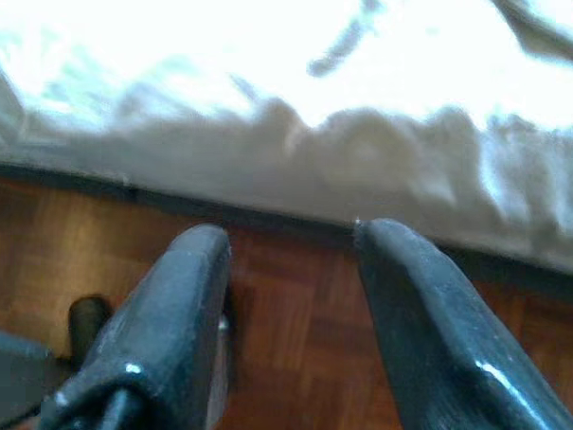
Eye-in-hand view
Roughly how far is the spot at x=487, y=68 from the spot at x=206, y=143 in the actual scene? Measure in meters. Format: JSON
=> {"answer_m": 0.179}
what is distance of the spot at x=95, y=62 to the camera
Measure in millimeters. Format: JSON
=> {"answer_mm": 223}
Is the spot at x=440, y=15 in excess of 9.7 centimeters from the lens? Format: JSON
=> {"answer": true}
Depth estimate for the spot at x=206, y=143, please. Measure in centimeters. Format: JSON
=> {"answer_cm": 26.3}
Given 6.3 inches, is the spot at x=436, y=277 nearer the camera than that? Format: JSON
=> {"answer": true}
